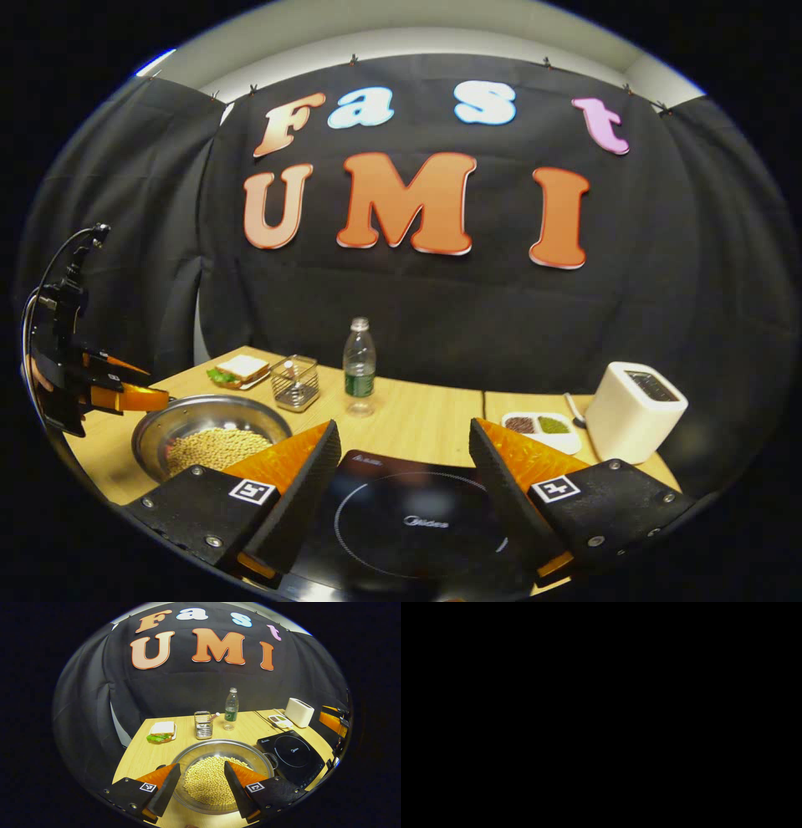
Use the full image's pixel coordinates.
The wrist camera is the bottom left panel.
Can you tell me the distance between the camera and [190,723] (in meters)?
0.536

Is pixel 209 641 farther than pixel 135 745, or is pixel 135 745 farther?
pixel 209 641

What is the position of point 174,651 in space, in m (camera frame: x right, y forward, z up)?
(-0.164, 0.492, 0.461)

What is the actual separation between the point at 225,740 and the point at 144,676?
64.6 centimetres

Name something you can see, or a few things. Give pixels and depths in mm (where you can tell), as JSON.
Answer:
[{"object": "pot", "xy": [219, 778], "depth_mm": 225}, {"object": "induction cooktop", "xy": [292, 756]}]

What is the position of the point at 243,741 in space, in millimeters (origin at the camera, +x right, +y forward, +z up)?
(180, 375, -117)

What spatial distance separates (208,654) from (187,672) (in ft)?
0.652

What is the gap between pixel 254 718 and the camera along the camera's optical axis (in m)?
0.551

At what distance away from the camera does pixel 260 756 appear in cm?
22.8

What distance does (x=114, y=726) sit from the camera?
1.775 feet

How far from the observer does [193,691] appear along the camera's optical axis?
64.0 centimetres

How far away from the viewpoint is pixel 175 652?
495 mm

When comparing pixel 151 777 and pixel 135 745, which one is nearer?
pixel 151 777

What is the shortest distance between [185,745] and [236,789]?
1.067 ft

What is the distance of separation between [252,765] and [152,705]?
0.702m

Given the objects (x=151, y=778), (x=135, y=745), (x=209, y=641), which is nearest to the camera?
(x=151, y=778)

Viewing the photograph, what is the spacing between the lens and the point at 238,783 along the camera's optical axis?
0.253ft

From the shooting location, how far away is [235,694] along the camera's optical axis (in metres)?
0.399
